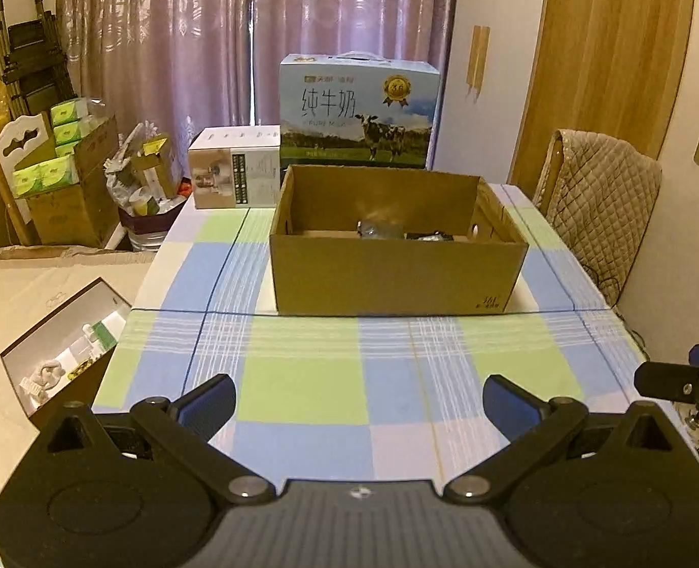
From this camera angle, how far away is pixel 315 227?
0.68 meters

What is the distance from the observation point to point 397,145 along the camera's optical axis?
0.65 m

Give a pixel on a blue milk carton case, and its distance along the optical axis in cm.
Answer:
(357, 112), 61.3 cm

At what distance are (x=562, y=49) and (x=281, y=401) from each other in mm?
938

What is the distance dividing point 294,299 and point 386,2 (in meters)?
1.40

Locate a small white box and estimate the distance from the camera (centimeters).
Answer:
(235, 172), 68.3 centimeters

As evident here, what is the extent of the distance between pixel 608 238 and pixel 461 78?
786 mm

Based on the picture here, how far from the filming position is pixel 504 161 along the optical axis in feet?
3.04

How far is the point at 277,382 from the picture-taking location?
439 millimetres

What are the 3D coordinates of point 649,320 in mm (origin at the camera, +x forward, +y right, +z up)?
(895, 919, -111)

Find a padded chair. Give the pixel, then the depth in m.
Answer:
[603,202], 0.856 m

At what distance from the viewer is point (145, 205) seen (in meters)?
1.11

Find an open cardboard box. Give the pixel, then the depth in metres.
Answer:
(396, 279), 0.488 metres

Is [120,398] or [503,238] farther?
[503,238]

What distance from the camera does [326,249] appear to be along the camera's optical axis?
1.491ft

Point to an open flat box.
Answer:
(66,345)

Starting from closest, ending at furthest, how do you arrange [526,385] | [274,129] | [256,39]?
[526,385], [274,129], [256,39]

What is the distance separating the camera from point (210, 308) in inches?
20.70

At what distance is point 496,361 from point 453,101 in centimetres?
122.8

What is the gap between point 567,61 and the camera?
2.243ft

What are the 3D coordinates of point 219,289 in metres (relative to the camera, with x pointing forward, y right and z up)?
(0.556, -0.198, -0.009)

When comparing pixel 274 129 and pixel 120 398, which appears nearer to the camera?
pixel 120 398
